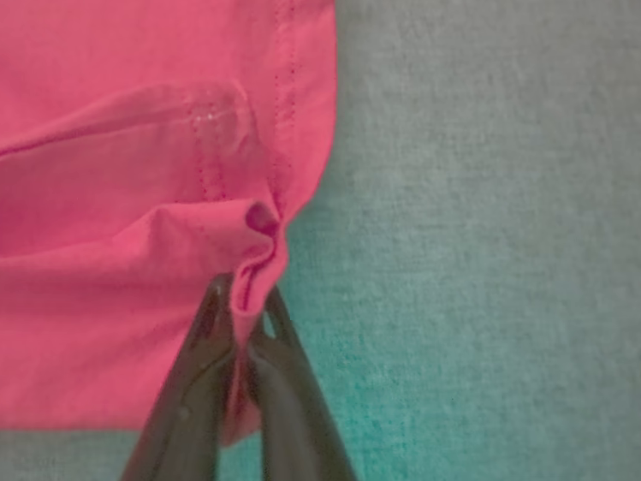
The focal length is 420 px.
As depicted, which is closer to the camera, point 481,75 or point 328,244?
point 328,244

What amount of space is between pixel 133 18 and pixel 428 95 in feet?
0.319

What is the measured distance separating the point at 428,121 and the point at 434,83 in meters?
0.014

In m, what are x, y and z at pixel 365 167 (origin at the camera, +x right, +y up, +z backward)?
(0.013, 0.022, -0.131)

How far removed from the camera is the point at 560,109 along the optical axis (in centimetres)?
14.7

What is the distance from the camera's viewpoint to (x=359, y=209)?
0.128m

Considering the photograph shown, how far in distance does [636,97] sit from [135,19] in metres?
0.162

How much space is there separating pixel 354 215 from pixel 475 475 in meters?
0.077

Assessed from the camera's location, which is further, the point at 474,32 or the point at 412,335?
the point at 474,32

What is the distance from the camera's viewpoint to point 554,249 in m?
0.134

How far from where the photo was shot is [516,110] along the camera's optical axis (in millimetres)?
144

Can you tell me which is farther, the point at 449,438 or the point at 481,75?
the point at 481,75

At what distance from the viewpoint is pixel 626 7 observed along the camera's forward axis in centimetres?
16.4

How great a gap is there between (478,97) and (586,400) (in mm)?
91

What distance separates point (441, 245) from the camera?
0.426 feet

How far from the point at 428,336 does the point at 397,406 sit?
2.1 cm

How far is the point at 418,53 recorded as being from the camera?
0.472 feet

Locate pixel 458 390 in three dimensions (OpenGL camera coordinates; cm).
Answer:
(3.7, -4.1, -12.2)

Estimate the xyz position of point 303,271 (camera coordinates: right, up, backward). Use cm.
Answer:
(-0.5, -0.9, -12.2)

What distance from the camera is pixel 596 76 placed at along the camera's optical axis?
153 mm

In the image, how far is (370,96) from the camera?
13.7cm
